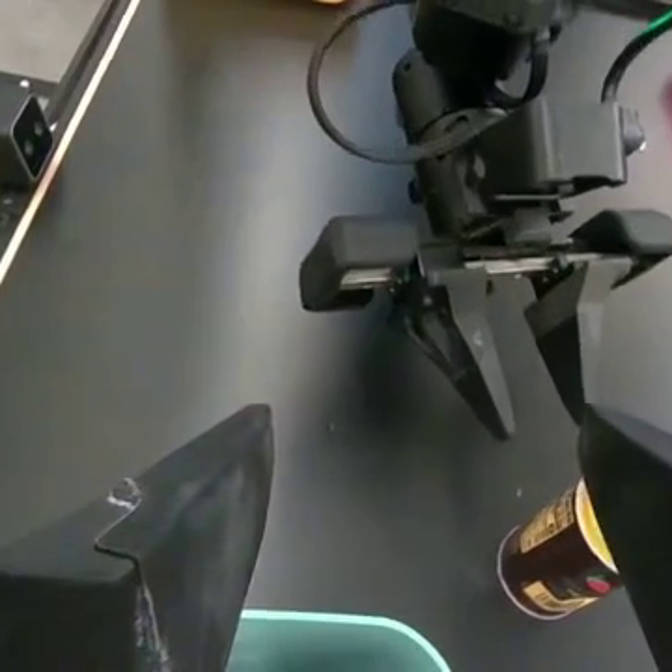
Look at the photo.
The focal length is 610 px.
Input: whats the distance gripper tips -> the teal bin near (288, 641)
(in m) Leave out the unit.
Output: 0.179
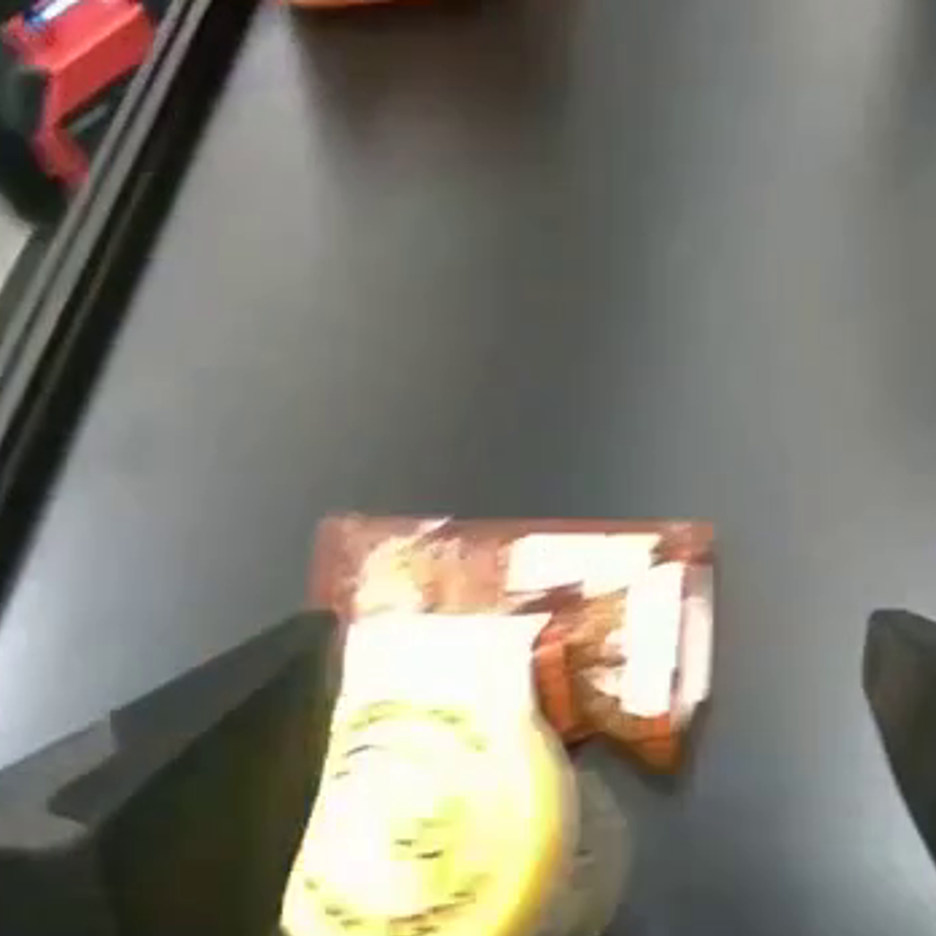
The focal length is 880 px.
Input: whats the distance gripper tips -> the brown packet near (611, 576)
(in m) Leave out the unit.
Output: 0.136
